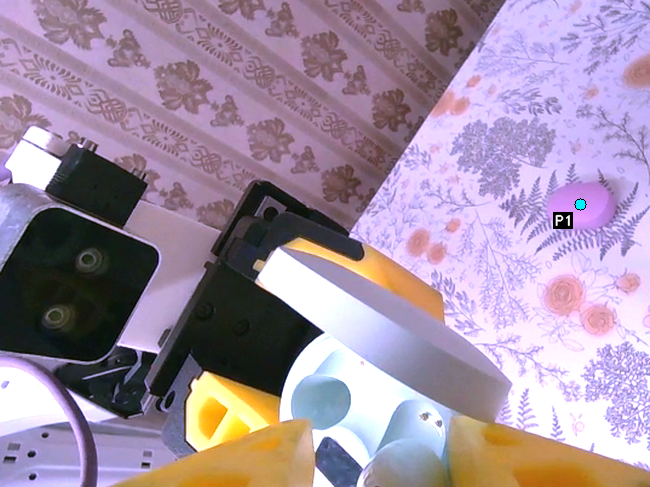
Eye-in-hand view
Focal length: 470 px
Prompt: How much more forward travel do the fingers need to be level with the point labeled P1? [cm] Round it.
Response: About 34 centimeters.

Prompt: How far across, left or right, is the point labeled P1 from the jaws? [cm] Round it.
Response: 19 centimeters to the right.

